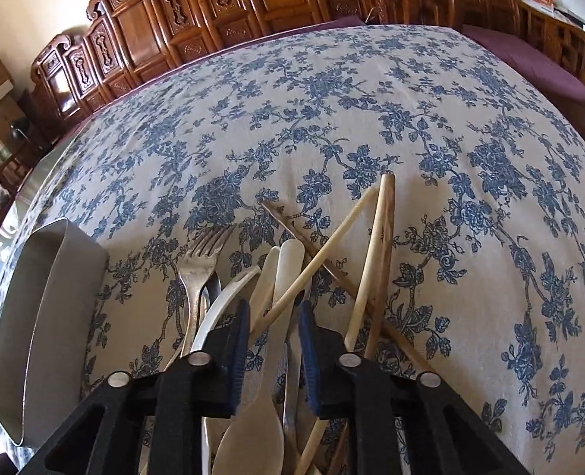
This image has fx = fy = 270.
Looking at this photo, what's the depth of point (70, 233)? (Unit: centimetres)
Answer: around 16.3 centimetres
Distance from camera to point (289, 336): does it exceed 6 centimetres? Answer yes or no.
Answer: yes
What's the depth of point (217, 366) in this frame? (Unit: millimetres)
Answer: around 73 millimetres
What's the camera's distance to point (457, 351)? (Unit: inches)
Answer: around 4.3 inches
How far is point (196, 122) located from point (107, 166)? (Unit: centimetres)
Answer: around 15.6 centimetres
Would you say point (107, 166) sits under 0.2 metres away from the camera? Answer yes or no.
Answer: no
